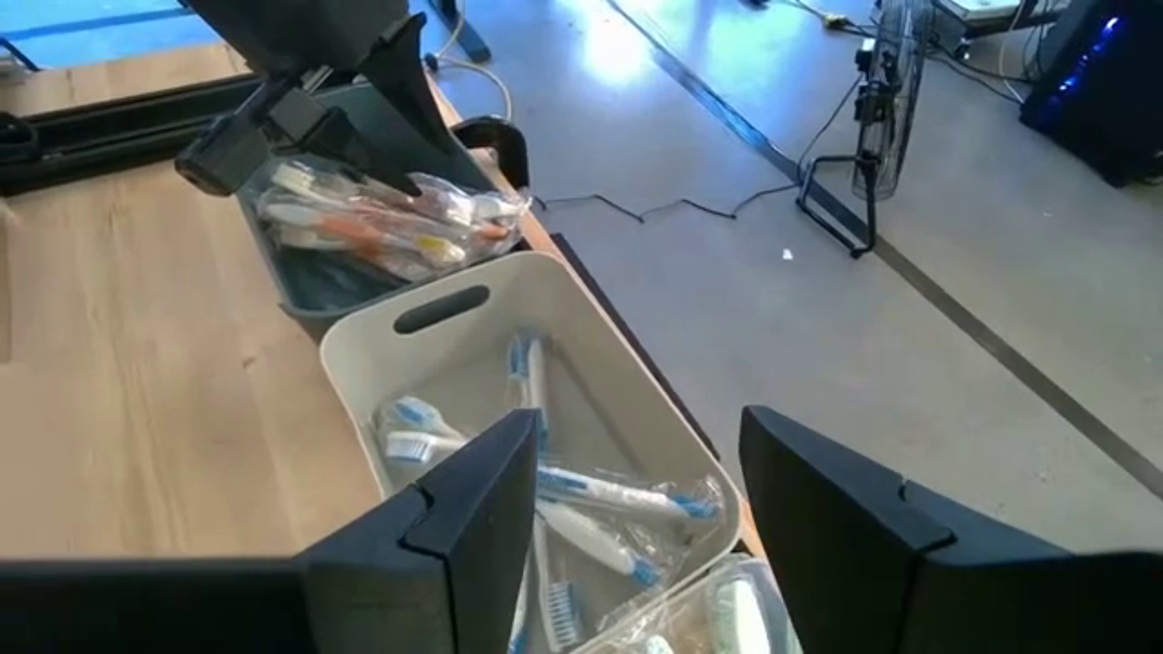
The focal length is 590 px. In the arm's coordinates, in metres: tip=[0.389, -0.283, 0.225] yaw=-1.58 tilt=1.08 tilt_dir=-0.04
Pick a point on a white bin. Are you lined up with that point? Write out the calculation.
White bin: at (620, 429)
Going straight down, the gripper lands at: (603, 633)
Error right in the picture ≈ 0.015 m
Error up in the picture ≈ 0.122 m
Picture right, in the arm's axes = (cos(yaw), sin(yaw)) = (cos(-1.58), sin(-1.58)) = (-0.009, -1.000)
Picture up, in the arm's axes = (-sin(yaw), cos(yaw)) = (1.000, -0.009)
Move = error right · picture right + error up · picture up = 0.015 · (-0.009, -1.000) + 0.122 · (1.000, -0.009) = (0.122, -0.016) m
Target = tip + move = (0.389, -0.283) + (0.122, -0.016) = (0.511, -0.299) m
Length of the move = √(0.122² + (-0.016)²) = 0.123 m
Lined up (within 0.02 m)? 0.123 ≥ 0.02, so no
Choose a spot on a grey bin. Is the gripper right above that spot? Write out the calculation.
Grey bin: at (329, 287)
Going straight down, the gripper lands at: (603, 633)
Error right in the picture ≈ -0.186 m
Error up in the picture ≈ 0.233 m
Picture right, in the arm's axes = (cos(yaw), sin(yaw)) = (cos(-1.58), sin(-1.58)) = (-0.009, -1.000)
Picture up, in the arm's axes = (-sin(yaw), cos(yaw)) = (1.000, -0.009)
Move = error right · picture right + error up · picture up = -0.186 · (-0.009, -1.000) + 0.233 · (1.000, -0.009) = (0.235, 0.184) m
Target = tip + move = (0.389, -0.283) + (0.235, 0.184) = (0.624, -0.099) m
Length of the move = √(0.235² + 0.184²) = 0.298 m
Lined up (within 0.02 m)? 0.298 ≥ 0.02, so no
